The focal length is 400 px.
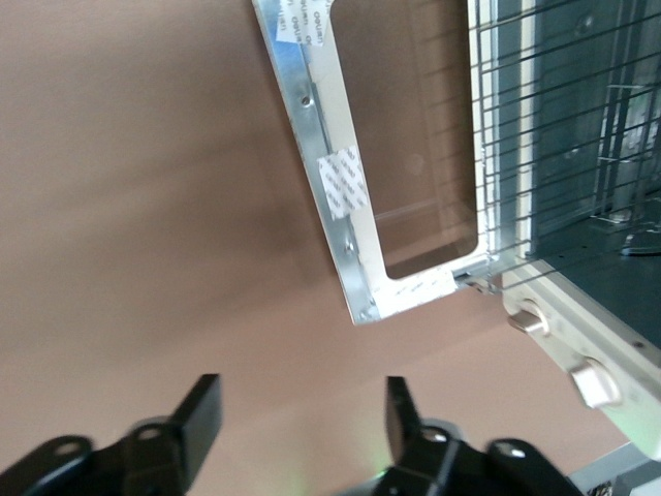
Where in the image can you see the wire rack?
[558,124]

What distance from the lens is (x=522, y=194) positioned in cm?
33.5

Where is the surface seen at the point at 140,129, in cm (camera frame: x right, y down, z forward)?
(-13.2, -8.1, 26.9)

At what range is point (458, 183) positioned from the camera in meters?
0.36

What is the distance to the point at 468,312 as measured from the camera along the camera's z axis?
456 millimetres

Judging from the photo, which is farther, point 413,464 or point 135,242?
point 135,242

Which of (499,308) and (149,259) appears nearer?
(149,259)

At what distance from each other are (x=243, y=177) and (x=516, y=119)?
211 mm

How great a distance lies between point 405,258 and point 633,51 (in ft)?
0.80

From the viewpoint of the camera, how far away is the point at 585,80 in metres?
0.30

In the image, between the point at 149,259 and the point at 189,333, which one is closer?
the point at 149,259

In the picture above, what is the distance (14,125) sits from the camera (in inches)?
9.77

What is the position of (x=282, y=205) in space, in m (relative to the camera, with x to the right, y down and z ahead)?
(-0.043, -0.036, 0.326)

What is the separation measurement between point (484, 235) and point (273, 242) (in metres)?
0.19

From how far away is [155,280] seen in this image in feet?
1.07

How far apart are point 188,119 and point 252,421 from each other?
333mm

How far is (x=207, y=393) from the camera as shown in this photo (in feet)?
0.41

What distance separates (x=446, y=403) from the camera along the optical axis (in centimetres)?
53.7
